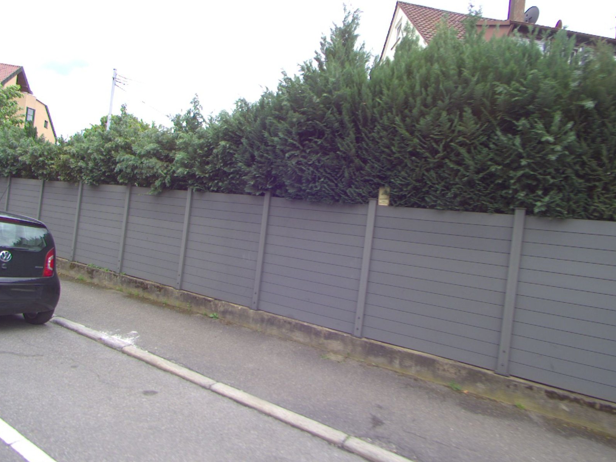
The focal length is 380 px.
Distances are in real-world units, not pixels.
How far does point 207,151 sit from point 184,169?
0.51 metres

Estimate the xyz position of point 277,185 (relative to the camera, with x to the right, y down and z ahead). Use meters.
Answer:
(-0.51, -0.72, 6.24)

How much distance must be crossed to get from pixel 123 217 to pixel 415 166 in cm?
614

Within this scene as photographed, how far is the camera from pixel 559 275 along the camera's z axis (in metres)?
4.33

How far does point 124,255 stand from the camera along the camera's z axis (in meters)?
7.82

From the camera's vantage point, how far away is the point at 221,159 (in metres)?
6.52

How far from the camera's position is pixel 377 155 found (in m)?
5.18

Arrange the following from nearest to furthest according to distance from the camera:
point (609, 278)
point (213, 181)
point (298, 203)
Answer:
point (609, 278) → point (298, 203) → point (213, 181)

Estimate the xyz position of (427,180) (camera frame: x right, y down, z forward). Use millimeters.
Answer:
(1523, -613, 4941)

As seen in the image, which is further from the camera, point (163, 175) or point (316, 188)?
point (163, 175)

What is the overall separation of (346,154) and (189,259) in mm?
3562

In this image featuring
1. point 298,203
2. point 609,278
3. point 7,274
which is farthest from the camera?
point 298,203

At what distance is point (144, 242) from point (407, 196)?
5.30m

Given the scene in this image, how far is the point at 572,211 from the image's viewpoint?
14.5ft

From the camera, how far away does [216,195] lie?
6777 millimetres

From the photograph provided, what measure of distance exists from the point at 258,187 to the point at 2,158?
841 cm

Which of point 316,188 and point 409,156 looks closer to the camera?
point 409,156

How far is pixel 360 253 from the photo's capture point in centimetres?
544

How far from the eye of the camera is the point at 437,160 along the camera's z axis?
15.8 ft

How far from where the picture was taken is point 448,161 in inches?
190

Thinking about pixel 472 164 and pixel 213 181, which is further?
pixel 213 181

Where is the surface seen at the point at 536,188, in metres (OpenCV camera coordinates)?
(2.63, -0.47, 4.51)

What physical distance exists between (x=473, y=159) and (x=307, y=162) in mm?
2163
